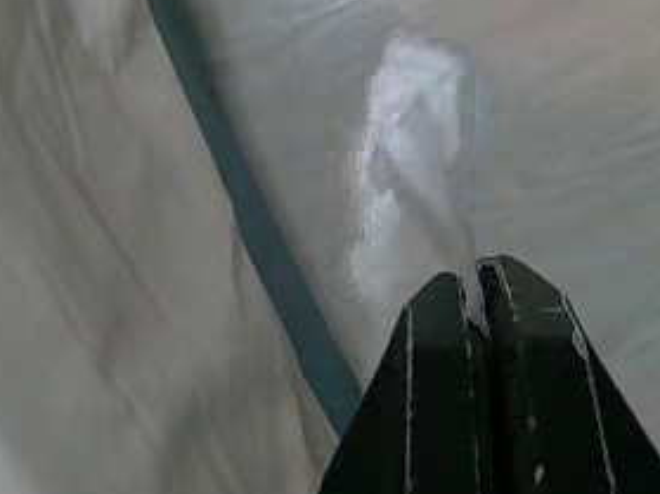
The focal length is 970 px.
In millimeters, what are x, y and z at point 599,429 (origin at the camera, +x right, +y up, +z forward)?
(22, -15, 78)

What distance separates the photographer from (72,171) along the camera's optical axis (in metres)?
0.328

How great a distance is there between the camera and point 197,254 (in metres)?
0.381

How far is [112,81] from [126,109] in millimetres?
15

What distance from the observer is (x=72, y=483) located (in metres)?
0.250

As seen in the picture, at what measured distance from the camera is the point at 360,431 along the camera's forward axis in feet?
0.272

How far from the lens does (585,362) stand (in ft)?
0.279

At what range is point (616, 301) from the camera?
678 mm

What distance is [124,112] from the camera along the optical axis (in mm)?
400

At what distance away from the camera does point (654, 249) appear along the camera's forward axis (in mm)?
669

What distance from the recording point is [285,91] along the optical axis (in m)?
0.675

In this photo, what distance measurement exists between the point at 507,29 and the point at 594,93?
0.076m

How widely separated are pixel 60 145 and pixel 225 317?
0.088 meters

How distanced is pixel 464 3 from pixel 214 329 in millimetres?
391

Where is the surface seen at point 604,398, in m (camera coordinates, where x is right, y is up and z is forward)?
(0.023, -0.013, 0.081)

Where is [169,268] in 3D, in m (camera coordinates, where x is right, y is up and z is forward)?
(-0.057, -0.007, 0.353)
